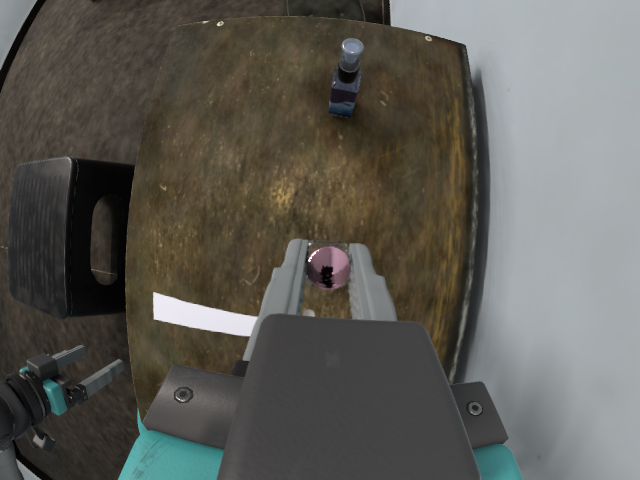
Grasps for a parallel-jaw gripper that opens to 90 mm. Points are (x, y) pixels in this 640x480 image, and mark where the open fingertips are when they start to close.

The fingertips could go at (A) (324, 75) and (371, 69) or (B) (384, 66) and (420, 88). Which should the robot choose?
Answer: A

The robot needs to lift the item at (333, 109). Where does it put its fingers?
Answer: [[324, 66], [372, 74]]

